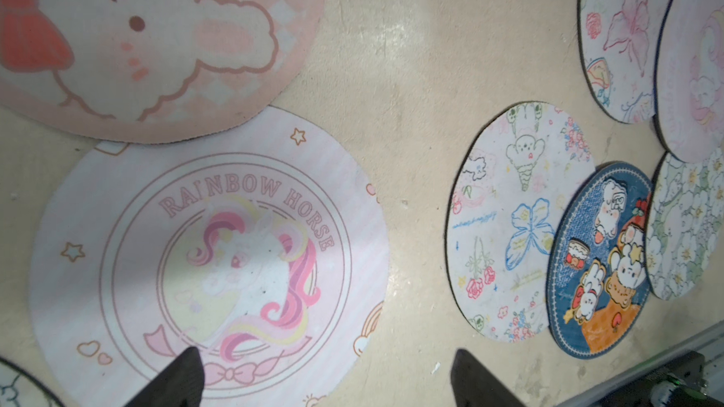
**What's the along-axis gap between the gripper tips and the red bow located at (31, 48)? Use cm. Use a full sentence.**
Along the tool axis, the red bow located at (31, 48) sits beyond the tool tip by 6.3 cm.

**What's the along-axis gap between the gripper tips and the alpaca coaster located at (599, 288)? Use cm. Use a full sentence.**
Along the tool axis, the alpaca coaster located at (599, 288) sits beyond the tool tip by 14.2 cm.

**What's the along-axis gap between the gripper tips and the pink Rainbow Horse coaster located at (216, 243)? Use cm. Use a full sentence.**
Along the tool axis, the pink Rainbow Horse coaster located at (216, 243) sits beyond the tool tip by 5.8 cm.

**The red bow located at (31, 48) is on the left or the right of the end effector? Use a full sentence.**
Measured against the claw, the red bow located at (31, 48) lies left.

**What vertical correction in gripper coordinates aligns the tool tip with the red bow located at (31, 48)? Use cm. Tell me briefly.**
Move the gripper 9.2 cm up.

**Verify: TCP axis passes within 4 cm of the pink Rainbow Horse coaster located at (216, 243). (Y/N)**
N

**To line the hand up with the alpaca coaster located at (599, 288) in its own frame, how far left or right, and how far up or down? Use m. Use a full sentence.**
The gripper should go 0.251 m to the right and 0.097 m down.

